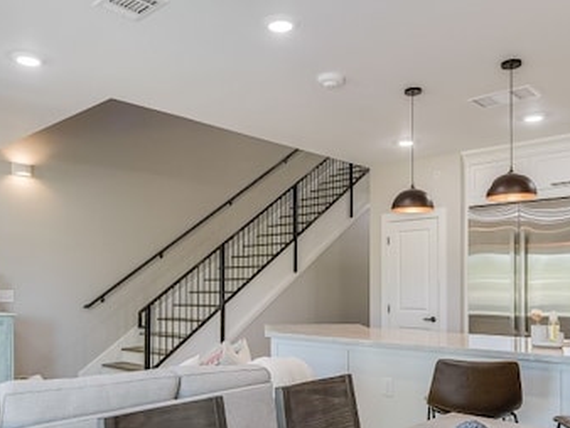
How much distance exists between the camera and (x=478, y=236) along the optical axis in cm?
600

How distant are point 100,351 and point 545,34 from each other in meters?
5.32

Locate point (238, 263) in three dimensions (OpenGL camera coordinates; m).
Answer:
(-0.61, -0.67, -7.51)

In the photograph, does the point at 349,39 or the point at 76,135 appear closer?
the point at 349,39

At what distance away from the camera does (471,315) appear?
5.92 meters

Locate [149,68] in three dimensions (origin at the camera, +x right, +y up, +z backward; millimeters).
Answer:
(-877, 922, -3846)

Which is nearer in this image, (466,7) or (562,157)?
(466,7)

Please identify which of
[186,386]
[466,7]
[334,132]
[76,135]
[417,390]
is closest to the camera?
[186,386]

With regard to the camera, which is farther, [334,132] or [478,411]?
[334,132]

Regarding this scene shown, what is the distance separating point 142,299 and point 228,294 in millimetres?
1054

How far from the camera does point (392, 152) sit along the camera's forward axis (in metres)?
6.24

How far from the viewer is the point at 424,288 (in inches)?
251

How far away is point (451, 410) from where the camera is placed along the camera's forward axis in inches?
120

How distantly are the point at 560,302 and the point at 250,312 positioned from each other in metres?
3.14

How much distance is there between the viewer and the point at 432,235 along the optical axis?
6.38m

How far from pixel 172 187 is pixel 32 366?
2667 millimetres

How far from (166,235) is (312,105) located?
126 inches

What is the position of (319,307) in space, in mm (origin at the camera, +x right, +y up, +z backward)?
(445, -1222, -7337)

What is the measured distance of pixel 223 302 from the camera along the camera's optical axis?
19.9 ft

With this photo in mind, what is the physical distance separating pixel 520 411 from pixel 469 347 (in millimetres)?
488

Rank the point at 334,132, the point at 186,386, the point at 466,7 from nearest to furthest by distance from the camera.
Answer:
the point at 186,386
the point at 466,7
the point at 334,132

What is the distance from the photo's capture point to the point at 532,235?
18.5 ft

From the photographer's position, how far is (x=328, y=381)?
1936 millimetres
